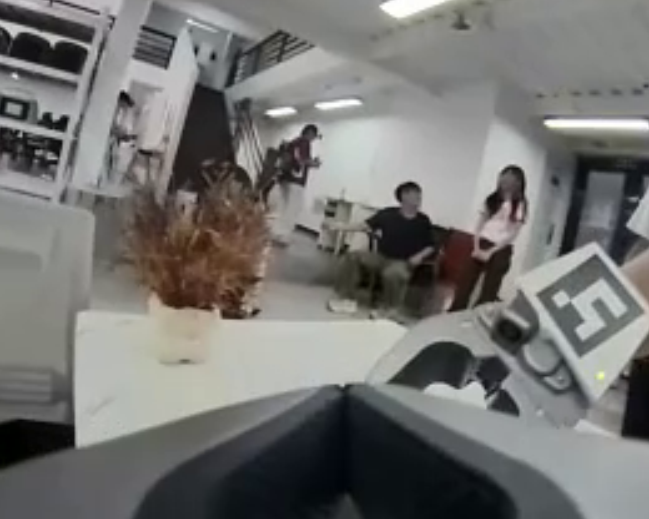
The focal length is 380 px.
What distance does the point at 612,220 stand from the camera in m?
4.377

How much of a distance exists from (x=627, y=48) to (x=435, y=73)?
7.259 ft

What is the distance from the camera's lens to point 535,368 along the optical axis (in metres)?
0.219

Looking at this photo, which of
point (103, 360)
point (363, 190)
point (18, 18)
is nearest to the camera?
point (103, 360)

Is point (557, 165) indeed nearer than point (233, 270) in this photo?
No

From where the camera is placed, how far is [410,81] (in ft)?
13.471

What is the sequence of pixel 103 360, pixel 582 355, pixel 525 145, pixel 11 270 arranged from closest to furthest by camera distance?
pixel 582 355, pixel 103 360, pixel 11 270, pixel 525 145

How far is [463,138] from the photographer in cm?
404.3

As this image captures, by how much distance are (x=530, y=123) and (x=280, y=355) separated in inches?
186.98

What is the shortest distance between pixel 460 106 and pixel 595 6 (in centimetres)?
230.1

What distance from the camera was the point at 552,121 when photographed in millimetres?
3506

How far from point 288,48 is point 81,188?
3483 mm

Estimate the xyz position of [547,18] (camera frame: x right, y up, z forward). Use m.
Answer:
(1.606, 1.674, 2.098)

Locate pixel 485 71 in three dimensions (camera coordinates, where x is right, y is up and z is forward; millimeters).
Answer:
(1838, 2102, 3718)

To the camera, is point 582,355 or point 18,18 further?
point 18,18

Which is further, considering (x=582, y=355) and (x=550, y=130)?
(x=550, y=130)

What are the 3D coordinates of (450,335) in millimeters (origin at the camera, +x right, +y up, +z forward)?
(88, -55, 257)

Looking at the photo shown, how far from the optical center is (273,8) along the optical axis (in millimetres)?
3149

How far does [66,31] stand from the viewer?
2222 mm

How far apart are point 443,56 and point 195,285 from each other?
414.2cm

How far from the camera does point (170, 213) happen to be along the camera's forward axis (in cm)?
48.0

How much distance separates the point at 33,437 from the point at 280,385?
0.471 metres

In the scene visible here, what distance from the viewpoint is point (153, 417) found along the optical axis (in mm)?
404
